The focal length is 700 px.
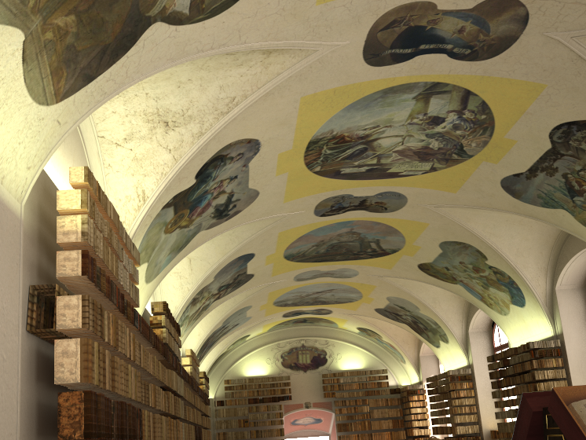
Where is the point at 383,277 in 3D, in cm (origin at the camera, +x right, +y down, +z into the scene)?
(336, 215, 2590)

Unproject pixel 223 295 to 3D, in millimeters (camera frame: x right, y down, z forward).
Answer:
(-2300, 2507, 22857)

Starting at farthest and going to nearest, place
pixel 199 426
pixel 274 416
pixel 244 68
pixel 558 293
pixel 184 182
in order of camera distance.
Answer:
pixel 274 416 > pixel 199 426 > pixel 558 293 > pixel 184 182 > pixel 244 68

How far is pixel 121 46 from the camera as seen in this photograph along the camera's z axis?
7.52 meters

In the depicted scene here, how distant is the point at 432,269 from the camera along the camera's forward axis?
2328 centimetres

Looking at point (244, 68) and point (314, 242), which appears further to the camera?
point (314, 242)

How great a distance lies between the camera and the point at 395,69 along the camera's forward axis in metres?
11.8

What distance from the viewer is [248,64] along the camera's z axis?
10397mm

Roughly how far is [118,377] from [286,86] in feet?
17.3

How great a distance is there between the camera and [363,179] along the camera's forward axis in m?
16.6

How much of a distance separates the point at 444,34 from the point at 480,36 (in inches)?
23.1

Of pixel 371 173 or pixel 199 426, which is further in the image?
pixel 199 426

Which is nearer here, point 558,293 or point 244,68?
point 244,68

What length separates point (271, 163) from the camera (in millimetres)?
14041

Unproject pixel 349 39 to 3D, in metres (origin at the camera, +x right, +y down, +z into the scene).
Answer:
(0.84, -2.67, 10.55)

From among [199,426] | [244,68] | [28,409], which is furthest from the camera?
[199,426]

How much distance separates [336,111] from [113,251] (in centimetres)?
538

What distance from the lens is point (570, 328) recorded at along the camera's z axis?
19.6 m

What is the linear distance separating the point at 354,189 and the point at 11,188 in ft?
37.4

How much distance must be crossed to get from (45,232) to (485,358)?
22.2 meters

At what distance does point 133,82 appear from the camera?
325 inches

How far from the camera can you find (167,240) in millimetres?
13747

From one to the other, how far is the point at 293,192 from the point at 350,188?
1.62 m
